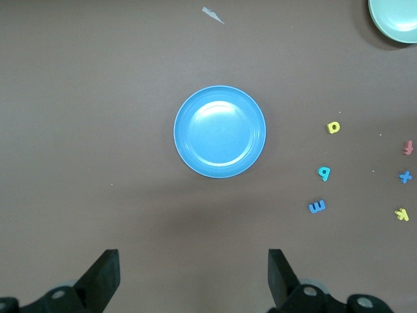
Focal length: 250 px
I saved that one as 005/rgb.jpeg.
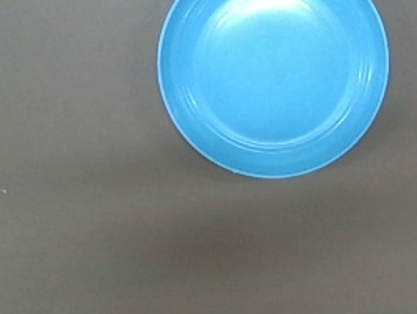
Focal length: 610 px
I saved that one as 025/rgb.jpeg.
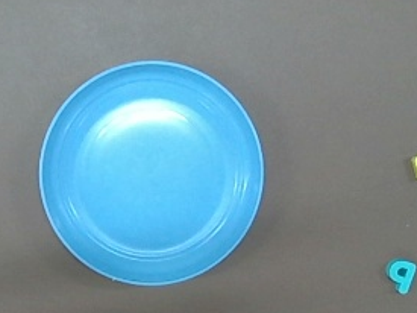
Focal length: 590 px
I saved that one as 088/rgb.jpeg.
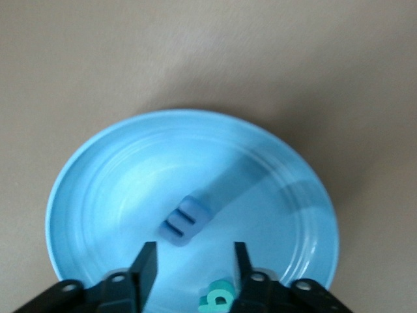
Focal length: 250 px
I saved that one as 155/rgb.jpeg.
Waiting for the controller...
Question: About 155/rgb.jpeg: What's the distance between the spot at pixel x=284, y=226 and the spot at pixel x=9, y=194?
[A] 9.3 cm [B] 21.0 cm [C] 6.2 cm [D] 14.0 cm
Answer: B

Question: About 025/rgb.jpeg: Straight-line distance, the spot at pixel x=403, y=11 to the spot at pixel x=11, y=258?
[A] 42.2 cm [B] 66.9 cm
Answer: A

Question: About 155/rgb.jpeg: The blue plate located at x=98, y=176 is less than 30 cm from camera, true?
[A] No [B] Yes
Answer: B

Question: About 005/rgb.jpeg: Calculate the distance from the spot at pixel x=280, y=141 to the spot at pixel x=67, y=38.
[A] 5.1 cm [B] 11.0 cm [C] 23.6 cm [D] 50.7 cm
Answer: D

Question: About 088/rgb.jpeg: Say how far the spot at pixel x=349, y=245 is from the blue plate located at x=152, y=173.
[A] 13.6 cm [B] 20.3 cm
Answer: B

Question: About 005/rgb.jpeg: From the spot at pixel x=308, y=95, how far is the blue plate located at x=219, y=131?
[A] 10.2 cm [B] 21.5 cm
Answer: B

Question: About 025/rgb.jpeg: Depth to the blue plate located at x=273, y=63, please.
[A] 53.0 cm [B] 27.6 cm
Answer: A

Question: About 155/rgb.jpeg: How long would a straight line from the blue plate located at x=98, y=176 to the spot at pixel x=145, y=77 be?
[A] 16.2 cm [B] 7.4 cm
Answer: B

